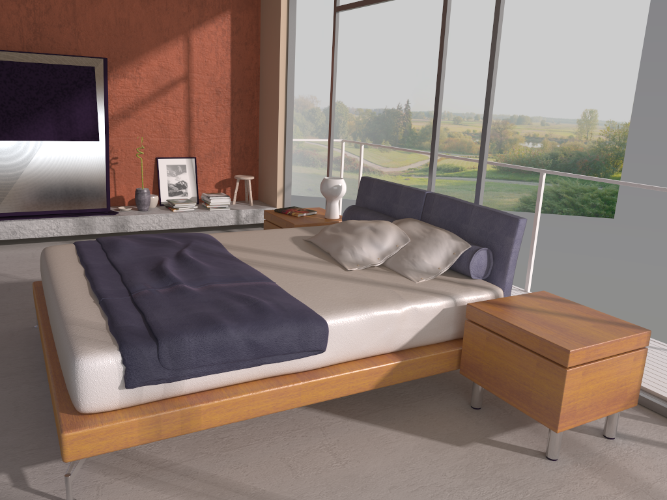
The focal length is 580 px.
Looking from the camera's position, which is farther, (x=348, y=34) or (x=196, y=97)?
(x=348, y=34)

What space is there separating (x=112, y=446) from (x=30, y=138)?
14.3 feet

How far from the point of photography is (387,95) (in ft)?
74.6

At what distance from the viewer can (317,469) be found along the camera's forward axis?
8.09 feet

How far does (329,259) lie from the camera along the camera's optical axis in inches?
142

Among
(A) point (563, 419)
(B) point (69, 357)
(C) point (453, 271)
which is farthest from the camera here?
(C) point (453, 271)

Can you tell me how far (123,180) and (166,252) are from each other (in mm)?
3446

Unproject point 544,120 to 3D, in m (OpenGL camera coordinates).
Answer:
(8.00, 4.93, -21.93)

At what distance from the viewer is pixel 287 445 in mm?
2621

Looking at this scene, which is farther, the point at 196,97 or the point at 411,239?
the point at 196,97

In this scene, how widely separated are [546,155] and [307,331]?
855 inches

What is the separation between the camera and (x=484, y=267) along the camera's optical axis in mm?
3313

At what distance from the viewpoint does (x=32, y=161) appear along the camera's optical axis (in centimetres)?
563

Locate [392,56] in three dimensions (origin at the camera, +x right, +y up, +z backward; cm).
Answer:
(228, 750, -2235)

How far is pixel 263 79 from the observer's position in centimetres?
693

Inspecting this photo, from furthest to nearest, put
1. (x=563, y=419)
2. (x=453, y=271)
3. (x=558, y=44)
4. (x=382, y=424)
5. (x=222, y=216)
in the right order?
1. (x=558, y=44)
2. (x=222, y=216)
3. (x=453, y=271)
4. (x=382, y=424)
5. (x=563, y=419)

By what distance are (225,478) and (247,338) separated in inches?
22.8

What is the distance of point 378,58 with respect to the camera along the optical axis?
22456 mm

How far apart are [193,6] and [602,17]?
19061 millimetres

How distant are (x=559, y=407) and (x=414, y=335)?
757mm

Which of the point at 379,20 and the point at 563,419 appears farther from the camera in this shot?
the point at 379,20

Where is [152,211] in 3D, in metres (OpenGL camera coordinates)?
(-1.99, 0.42, -6.33)

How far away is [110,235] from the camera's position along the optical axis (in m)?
6.34
